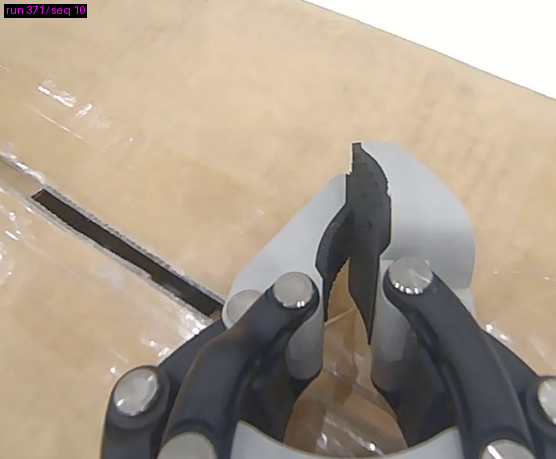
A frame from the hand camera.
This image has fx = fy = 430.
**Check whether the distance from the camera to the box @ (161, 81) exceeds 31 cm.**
no

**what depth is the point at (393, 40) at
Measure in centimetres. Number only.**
15.5

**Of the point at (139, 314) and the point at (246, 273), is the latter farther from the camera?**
no

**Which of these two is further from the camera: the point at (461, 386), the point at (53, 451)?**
point at (53, 451)

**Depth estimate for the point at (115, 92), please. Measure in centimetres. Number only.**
17.1

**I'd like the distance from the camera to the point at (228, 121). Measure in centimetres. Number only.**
15.6

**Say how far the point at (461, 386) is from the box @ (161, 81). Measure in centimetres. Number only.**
15.0

